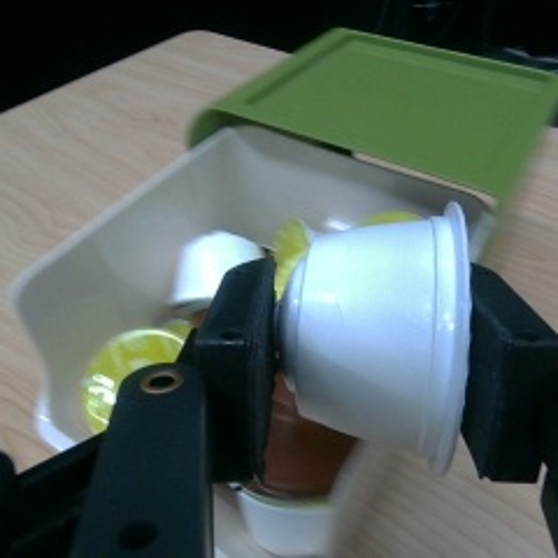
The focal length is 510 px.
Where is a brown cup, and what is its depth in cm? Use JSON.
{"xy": [303, 454], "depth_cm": 16.8}
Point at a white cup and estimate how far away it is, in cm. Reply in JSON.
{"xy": [380, 333], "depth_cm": 8.5}
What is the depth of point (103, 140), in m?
0.460
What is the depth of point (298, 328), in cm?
9.2
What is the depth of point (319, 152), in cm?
22.7
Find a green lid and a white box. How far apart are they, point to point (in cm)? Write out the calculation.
Green lid: pixel (396, 98), depth: about 24.3 cm
White box: pixel (75, 273), depth: about 20.0 cm
Offset in the image plane: about 15.9 cm
Depth offset = 24.3 - 20.0 = 4.3 cm
Straight-line distance = sqrt(offset in the image plane^2 + depth offset^2) = sqrt(15.9^2 + 4.3^2) = 16.5 cm
